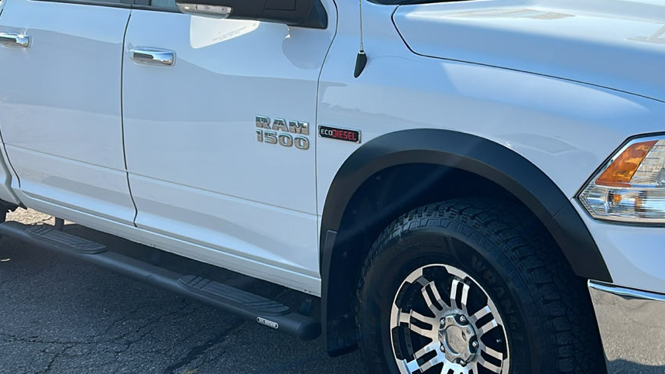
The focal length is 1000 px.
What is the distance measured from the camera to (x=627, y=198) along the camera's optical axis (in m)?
2.66

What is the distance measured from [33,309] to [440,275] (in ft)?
8.54

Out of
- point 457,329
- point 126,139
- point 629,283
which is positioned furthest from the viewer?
point 126,139

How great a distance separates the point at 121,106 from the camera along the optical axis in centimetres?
418

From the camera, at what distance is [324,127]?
3.40 meters

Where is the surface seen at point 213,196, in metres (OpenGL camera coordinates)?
(-0.45, -0.04, -3.88)

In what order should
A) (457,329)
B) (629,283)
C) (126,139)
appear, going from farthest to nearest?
(126,139), (457,329), (629,283)

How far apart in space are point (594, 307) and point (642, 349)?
18 cm

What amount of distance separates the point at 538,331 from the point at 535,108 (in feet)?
2.10

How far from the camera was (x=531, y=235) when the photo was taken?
2.94 meters

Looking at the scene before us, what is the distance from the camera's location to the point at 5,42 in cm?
480

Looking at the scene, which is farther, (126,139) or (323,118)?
(126,139)

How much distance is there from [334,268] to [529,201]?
2.92 feet

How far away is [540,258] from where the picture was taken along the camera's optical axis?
288 cm

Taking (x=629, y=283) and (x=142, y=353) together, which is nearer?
(x=629, y=283)

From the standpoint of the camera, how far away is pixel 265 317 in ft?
12.1

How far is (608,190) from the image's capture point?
2685mm

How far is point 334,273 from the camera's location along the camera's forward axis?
3.49 m

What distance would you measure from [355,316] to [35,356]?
162 cm

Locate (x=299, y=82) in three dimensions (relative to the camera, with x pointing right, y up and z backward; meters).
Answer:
(-0.11, 0.36, -3.48)

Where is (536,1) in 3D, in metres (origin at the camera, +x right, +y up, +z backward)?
(0.74, 0.67, -3.58)

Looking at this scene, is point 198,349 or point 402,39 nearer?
point 402,39

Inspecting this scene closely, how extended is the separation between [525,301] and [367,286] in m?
0.67
